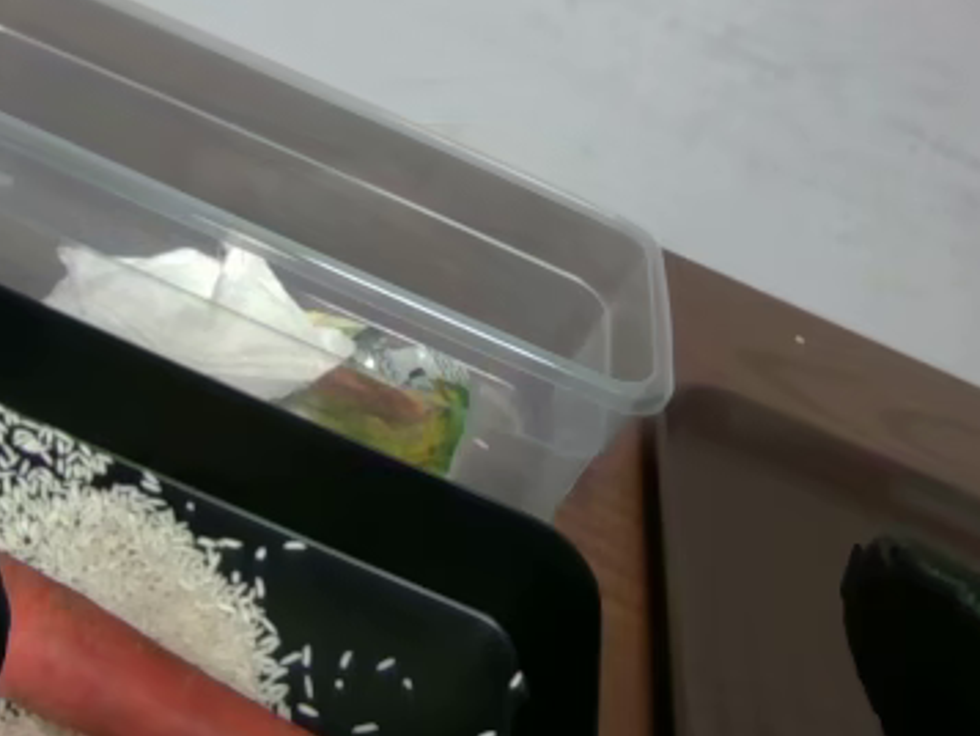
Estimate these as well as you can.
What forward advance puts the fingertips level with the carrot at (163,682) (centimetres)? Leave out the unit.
8
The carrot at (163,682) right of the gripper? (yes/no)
no
